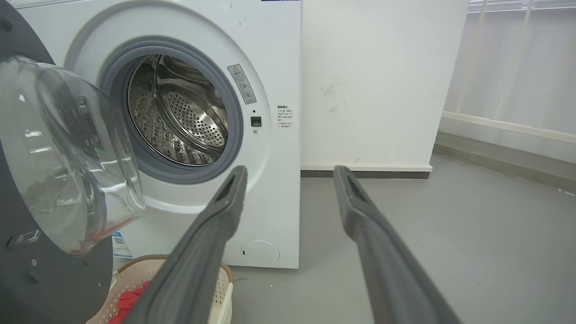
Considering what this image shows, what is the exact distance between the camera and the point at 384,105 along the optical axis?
100.5cm

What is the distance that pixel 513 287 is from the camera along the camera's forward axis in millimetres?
602

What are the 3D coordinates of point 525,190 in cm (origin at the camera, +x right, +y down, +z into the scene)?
(116.1, 16.3, 101.8)

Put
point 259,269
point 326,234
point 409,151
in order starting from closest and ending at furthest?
point 259,269 < point 326,234 < point 409,151

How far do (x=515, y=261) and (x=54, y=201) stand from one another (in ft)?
3.70

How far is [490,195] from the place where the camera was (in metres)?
1.00

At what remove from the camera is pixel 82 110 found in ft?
0.89

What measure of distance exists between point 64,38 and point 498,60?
1.92m

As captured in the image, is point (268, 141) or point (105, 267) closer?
point (105, 267)

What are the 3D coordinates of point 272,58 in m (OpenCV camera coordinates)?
(-0.022, -0.185, 0.417)

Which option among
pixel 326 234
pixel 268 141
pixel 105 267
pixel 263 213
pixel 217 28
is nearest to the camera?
pixel 105 267

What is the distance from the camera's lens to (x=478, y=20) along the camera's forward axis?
4.139ft

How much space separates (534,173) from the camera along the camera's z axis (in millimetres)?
1093

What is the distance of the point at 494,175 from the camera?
1.15 m

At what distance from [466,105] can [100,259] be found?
1905 mm

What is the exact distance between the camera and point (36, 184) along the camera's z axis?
0.21m

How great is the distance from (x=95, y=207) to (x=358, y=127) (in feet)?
3.28

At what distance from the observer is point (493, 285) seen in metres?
0.61

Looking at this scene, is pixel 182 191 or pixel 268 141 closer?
pixel 268 141

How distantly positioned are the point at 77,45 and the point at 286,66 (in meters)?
0.44

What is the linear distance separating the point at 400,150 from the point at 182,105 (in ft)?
3.30

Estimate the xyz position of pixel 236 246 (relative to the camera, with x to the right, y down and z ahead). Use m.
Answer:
(-0.139, 0.257, 0.637)

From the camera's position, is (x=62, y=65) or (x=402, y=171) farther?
(x=402, y=171)
